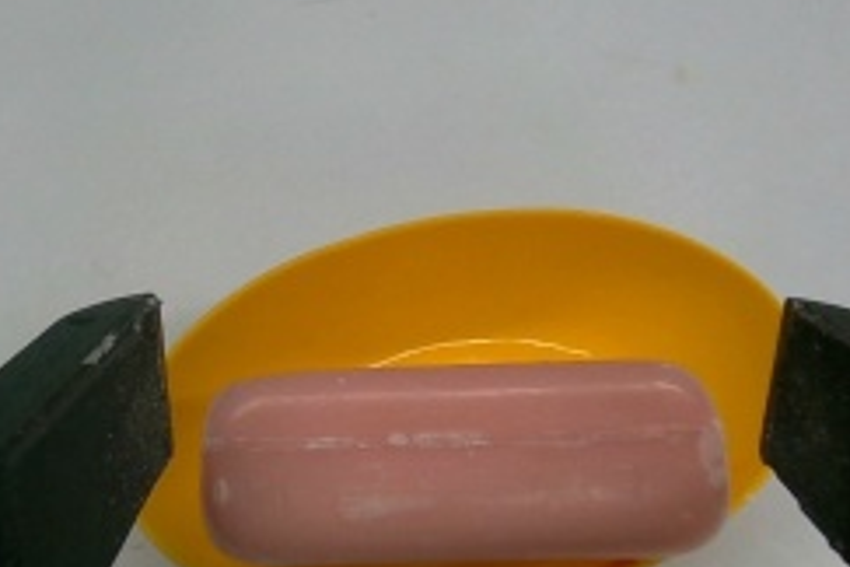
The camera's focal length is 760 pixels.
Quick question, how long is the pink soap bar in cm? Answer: Best guess, 7.1 cm.
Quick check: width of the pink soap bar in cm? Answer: Around 2.8 cm across.
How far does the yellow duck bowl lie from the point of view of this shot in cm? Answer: 16.7 cm or so.
